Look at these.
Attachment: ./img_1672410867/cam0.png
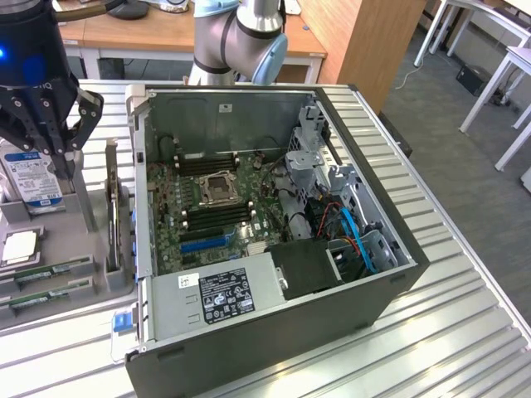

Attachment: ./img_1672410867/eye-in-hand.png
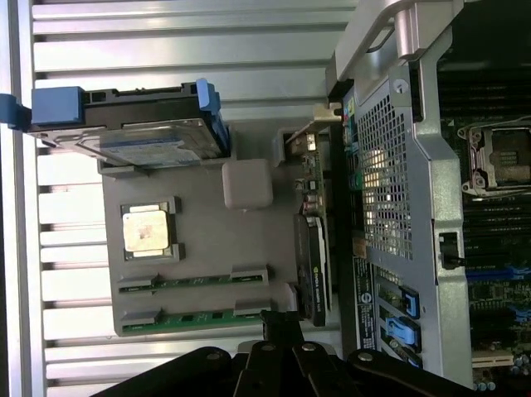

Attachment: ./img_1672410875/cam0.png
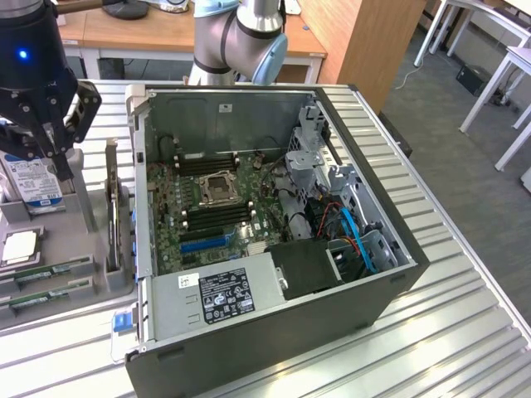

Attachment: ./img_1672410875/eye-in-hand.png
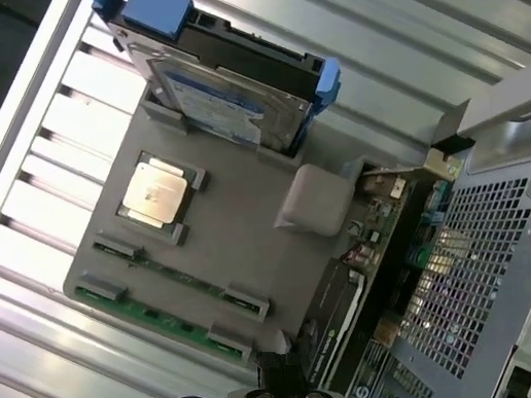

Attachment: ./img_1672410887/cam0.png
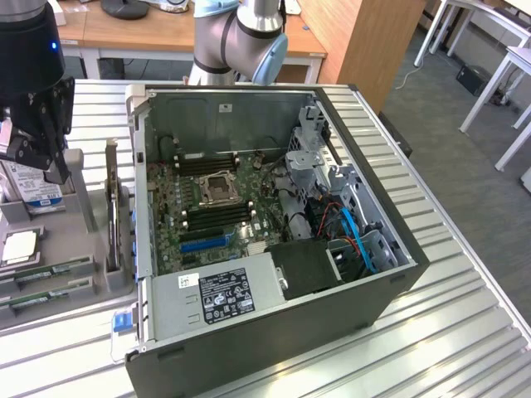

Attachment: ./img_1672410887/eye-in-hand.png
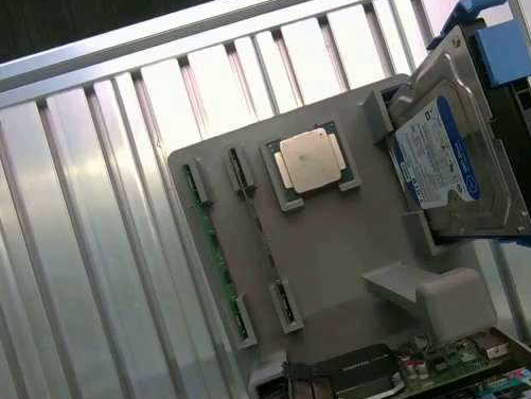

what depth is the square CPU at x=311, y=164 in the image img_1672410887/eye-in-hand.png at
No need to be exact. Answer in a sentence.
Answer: The estimated depth of the square CPU at x=311, y=164 in the image img_1672410887/eye-in-hand.png from the camera is 12 inches.
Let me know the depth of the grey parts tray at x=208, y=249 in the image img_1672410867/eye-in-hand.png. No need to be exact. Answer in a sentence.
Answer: The camera is separated from the grey parts tray at x=208, y=249 in the image img_1672410867/eye-in-hand.png by 13 inches.
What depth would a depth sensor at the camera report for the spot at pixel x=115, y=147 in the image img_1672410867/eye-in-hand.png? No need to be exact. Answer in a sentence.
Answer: The camera is separated from the spot at pixel x=115, y=147 in the image img_1672410867/eye-in-hand.png by 9 inches.
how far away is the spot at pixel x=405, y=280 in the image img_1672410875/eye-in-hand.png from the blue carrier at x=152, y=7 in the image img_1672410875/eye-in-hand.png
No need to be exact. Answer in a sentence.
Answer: The blue carrier at x=152, y=7 in the image img_1672410875/eye-in-hand.png and the spot at pixel x=405, y=280 in the image img_1672410875/eye-in-hand.png sit about 10 inches from each other.
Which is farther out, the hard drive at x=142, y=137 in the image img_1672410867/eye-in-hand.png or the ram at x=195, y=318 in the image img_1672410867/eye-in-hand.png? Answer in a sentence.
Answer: Of the two, the hard drive at x=142, y=137 in the image img_1672410867/eye-in-hand.png and the ram at x=195, y=318 in the image img_1672410867/eye-in-hand.png, the farther is the ram.
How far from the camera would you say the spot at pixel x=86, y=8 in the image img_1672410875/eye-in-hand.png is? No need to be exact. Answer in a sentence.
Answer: Looking through the camera, the spot at pixel x=86, y=8 in the image img_1672410875/eye-in-hand.png is about 14 inches away.
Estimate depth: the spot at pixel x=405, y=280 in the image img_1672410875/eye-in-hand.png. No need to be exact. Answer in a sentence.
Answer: From the look of it, the spot at pixel x=405, y=280 in the image img_1672410875/eye-in-hand.png is 12 inches from the camera.
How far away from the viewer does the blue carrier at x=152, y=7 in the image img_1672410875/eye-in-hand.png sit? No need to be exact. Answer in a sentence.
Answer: Looking through the camera, the blue carrier at x=152, y=7 in the image img_1672410875/eye-in-hand.png is about 7 inches away.
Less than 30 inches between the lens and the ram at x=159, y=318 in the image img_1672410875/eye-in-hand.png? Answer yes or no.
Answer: Yes
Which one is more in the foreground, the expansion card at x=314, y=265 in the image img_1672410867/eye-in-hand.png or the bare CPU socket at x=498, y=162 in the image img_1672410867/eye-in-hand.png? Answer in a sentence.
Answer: Of the expansion card at x=314, y=265 in the image img_1672410867/eye-in-hand.png and the bare CPU socket at x=498, y=162 in the image img_1672410867/eye-in-hand.png, the one in front from the camera's view is the expansion card.
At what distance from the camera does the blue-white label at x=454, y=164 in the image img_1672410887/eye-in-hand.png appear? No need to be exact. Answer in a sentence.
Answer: The blue-white label at x=454, y=164 in the image img_1672410887/eye-in-hand.png lies at roughly 9 inches from the camera.
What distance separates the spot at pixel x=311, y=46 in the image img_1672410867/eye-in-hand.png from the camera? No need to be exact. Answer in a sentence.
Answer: The spot at pixel x=311, y=46 in the image img_1672410867/eye-in-hand.png has a depth from the camera of 14 inches.
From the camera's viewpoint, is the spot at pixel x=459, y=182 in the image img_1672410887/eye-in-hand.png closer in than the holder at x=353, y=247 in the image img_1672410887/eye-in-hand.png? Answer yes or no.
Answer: Yes
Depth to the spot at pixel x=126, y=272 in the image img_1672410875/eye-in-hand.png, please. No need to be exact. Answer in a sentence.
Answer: The distance between the lens and the spot at pixel x=126, y=272 in the image img_1672410875/eye-in-hand.png is 13 inches.
